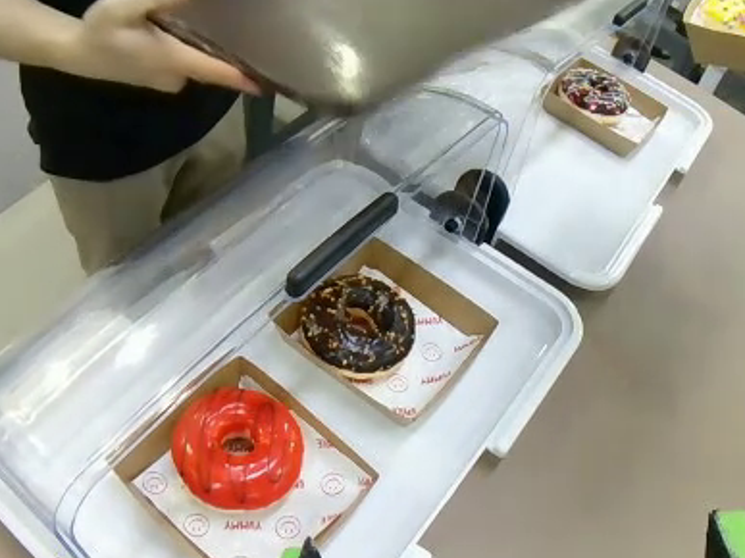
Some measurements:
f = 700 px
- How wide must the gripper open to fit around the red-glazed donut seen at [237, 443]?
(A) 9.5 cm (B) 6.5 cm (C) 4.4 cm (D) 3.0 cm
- A
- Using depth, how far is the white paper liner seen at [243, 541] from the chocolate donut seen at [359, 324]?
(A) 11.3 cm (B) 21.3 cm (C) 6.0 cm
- B
